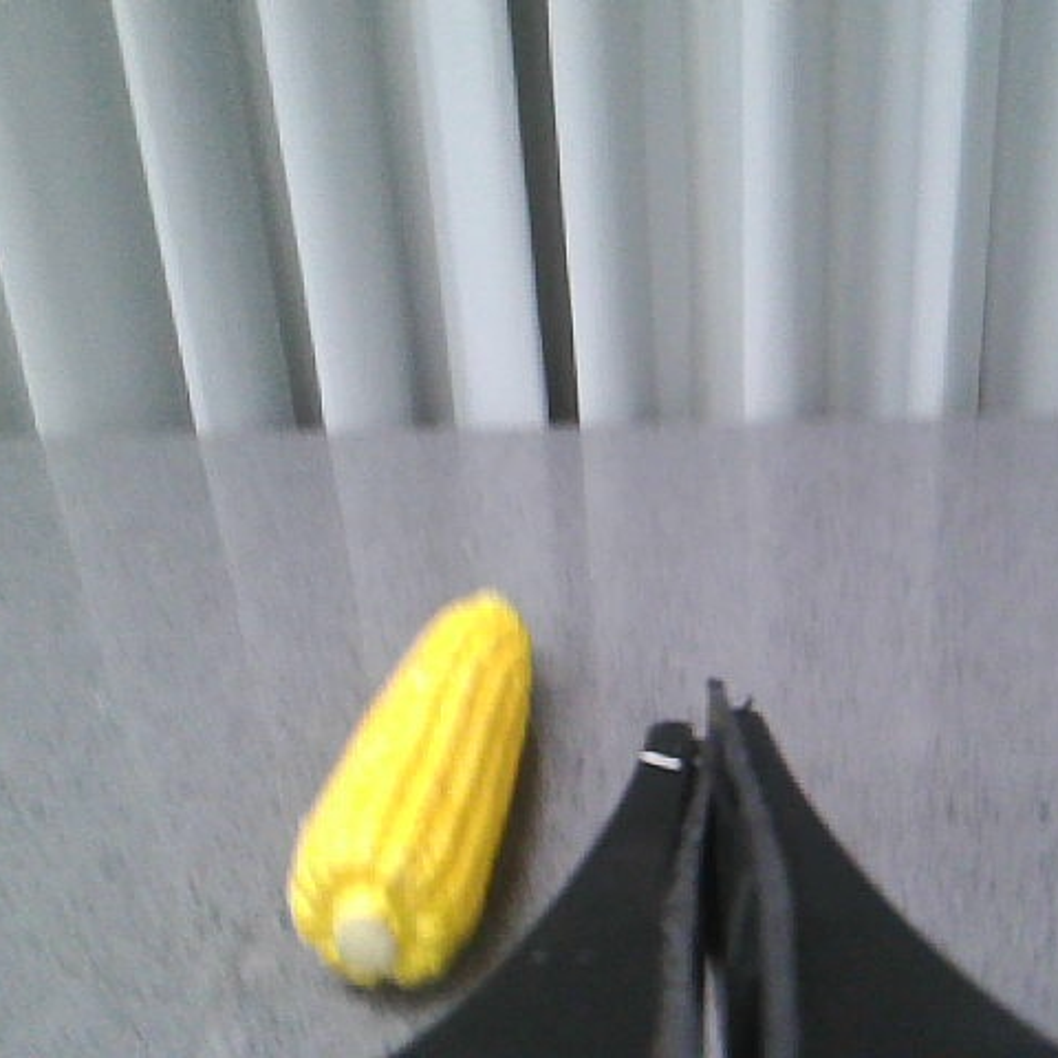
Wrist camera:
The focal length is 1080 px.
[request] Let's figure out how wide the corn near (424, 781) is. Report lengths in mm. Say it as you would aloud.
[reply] Fifty-two millimetres
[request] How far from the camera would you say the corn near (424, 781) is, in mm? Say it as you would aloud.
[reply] Two hundred ninety-four millimetres
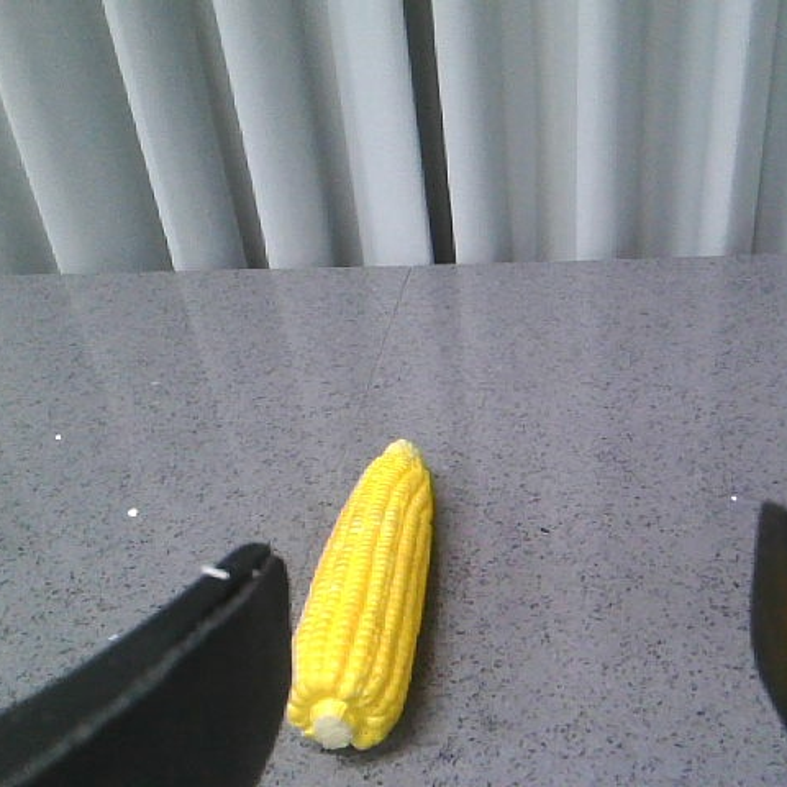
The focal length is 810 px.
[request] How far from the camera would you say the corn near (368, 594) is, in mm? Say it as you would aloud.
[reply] Three hundred thirty-six millimetres
